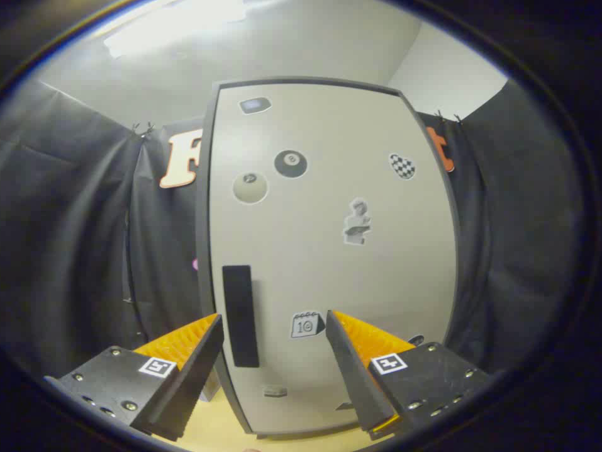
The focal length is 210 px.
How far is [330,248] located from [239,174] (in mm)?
131

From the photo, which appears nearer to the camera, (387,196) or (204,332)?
(204,332)

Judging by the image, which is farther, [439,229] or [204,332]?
[439,229]

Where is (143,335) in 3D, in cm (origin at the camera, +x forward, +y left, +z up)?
(42.6, 50.0, -40.6)

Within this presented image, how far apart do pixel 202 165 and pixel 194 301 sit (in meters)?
0.49

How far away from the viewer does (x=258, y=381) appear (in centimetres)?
16.3

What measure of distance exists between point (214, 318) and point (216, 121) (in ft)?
0.86

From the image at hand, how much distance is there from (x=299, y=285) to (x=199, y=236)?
116 millimetres

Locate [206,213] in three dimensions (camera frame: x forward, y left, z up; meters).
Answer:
(0.198, 0.097, 0.016)

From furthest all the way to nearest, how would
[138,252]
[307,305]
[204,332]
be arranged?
[138,252], [307,305], [204,332]

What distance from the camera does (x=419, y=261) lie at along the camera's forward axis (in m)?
0.21

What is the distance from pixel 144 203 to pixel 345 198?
1.954 feet

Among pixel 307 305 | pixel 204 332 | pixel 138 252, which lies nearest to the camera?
pixel 204 332

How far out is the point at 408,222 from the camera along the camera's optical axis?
22.2cm

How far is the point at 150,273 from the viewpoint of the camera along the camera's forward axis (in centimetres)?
47.8

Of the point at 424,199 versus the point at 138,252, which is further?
the point at 138,252

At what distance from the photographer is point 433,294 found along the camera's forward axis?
0.686 feet

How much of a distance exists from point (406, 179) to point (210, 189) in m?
0.24

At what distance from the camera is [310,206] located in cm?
21.2

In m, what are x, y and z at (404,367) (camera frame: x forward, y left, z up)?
(0.061, -0.049, -0.070)

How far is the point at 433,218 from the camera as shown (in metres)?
0.23

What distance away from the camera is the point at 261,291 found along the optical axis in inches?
7.41

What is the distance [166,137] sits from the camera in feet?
1.74
